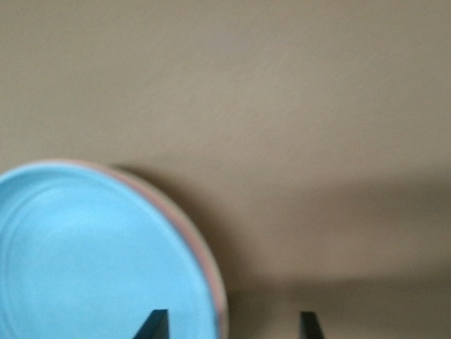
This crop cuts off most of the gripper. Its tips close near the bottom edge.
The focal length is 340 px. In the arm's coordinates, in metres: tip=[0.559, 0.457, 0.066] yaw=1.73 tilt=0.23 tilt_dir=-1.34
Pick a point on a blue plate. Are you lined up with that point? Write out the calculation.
Blue plate: pixel (80, 274)
Where the gripper would land: (265, 278)
Gap right in the image ≈ -0.135 m
Gap up in the image ≈ -0.001 m
Image right, in the arm's axes = (cos(yaw), sin(yaw)) = (cos(1.73), sin(1.73)) = (-0.159, 0.987)
Image up, in the arm's axes = (-sin(yaw), cos(yaw)) = (-0.987, -0.159)
Move = gap right * image right + gap up * image up = -0.135 * (-0.159, 0.987) + (-0.001) * (-0.987, -0.159) = (0.022, -0.133) m
Goal = tip + move = (0.559, 0.457) + (0.022, -0.133) = (0.581, 0.324) m
Length of the move = sqrt(0.022^2 + (-0.133)^2) = 0.135 m
Lined up (within 0.02 m)? 0.135 >= 0.02, so no
